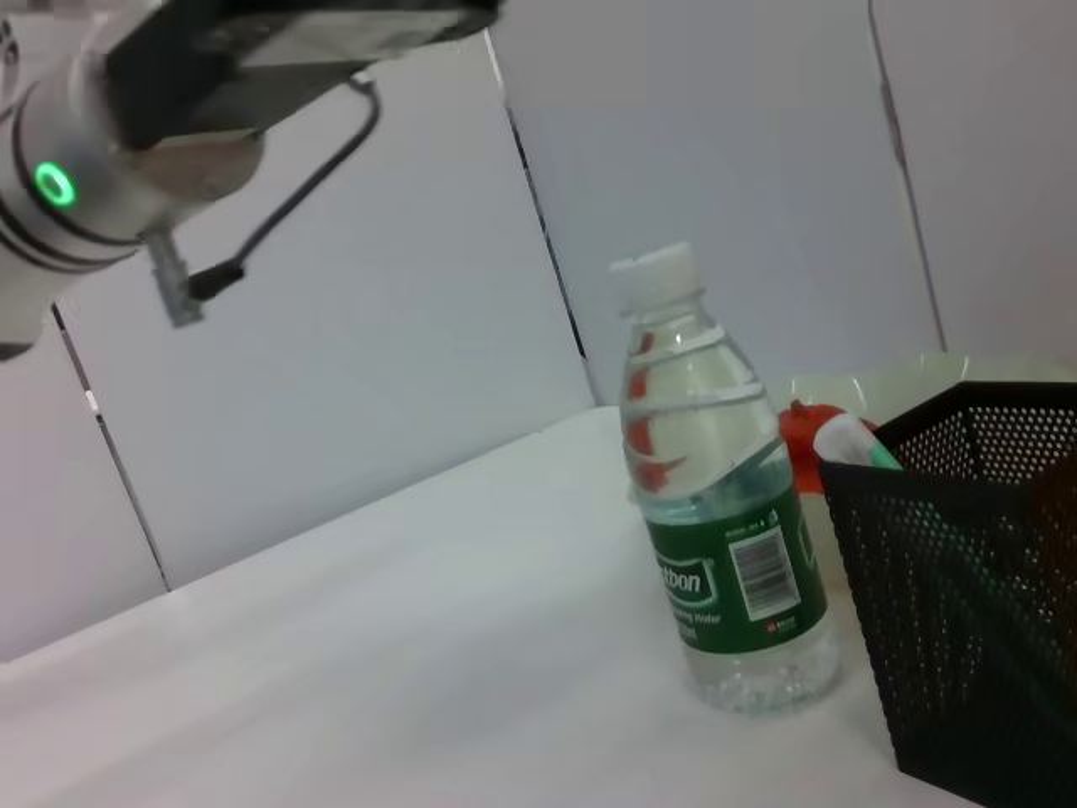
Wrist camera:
Q1. I want a half-size crop that includes the bottle near (704, 446). Which half do I discard, left or right?
A1. left

Q2. Which would need a bigger patch of clear table to be put down, the cap near (660, 278) or the bottle near (704, 446)?
A2. the bottle

Q3. If the image centre were the origin and the x-axis pointed right, would the pen holder near (960, 542)'s x value be negative or positive?
A3. positive

Q4. Does moving the bottle near (704, 446) to the image centre require decreasing its x-coordinate?
A4. yes

Q5. Reading the photo as a north-up map, which of the bottle near (704, 446) or the cap near (660, 278) would you reach first when walking in from its southern edge?
A5. the bottle

